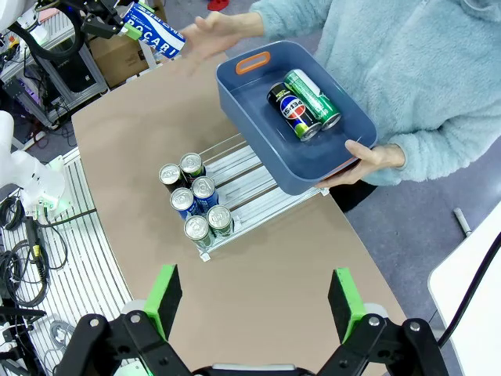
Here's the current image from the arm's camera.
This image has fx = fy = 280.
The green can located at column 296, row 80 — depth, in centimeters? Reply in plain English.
From where the picture was taken, the green can located at column 296, row 80 is about 51.2 cm away.
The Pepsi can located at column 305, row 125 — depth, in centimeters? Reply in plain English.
From where the picture was taken, the Pepsi can located at column 305, row 125 is about 48.8 cm away.
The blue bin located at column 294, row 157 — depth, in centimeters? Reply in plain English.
From where the picture was taken, the blue bin located at column 294, row 157 is about 52.3 cm away.
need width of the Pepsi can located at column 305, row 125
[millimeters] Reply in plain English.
The Pepsi can located at column 305, row 125 is approximately 44 mm in width.
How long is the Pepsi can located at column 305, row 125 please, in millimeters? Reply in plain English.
Judging from the image, the Pepsi can located at column 305, row 125 is about 123 mm long.
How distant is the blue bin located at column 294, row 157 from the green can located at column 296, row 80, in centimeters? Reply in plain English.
distance from the green can located at column 296, row 80 to the blue bin located at column 294, row 157 is roughly 15.2 cm
